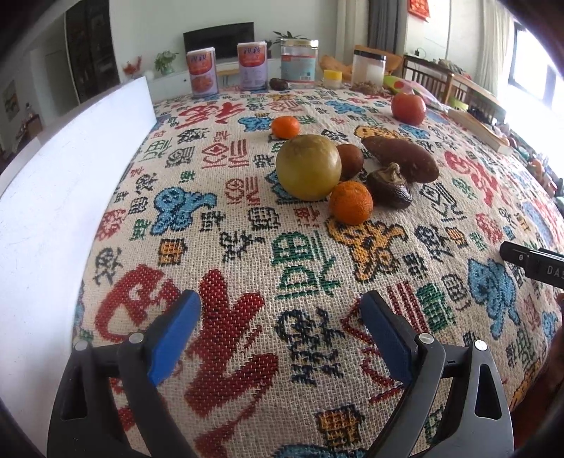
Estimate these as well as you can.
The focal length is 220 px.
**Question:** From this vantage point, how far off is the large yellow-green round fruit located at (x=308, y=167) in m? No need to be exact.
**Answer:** The camera is 0.14 m from the large yellow-green round fruit located at (x=308, y=167).

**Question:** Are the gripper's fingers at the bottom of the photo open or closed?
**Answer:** Open, with nothing between them

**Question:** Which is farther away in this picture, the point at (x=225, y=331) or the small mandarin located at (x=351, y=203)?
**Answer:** the small mandarin located at (x=351, y=203)

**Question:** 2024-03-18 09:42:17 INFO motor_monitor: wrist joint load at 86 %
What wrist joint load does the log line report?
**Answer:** The log line reports a wrist joint load of 86 %.

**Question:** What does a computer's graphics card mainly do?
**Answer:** It mainly works out and produces the images that are shown on the screen.

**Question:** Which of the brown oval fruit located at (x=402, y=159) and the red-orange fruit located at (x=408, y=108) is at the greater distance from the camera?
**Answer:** The red-orange fruit.

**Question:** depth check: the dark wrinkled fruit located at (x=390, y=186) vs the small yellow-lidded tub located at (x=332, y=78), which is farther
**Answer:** The small yellow-lidded tub is further away.

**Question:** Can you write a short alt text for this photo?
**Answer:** A robot gripper reaches over a brightly patterned tablecloth towards a small group of assorted fruit.

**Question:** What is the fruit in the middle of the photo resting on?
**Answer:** The fruit is resting on a table covered with a colourful patterned cloth.

